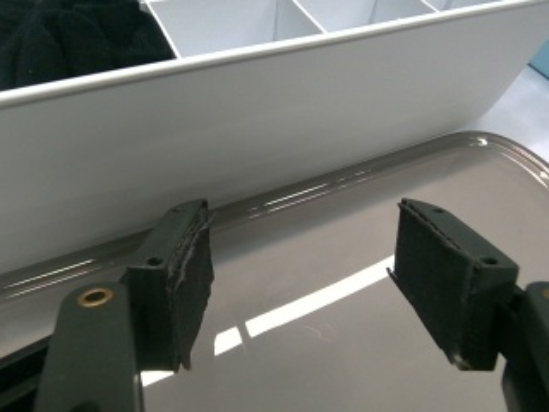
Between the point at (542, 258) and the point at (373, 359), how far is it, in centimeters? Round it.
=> 9 centimeters
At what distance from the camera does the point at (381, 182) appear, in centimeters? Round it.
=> 18 centimeters
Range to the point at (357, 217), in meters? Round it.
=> 0.17 meters
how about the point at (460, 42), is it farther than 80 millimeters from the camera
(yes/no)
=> yes
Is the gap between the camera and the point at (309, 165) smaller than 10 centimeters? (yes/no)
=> no
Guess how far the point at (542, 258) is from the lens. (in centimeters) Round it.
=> 16 centimeters
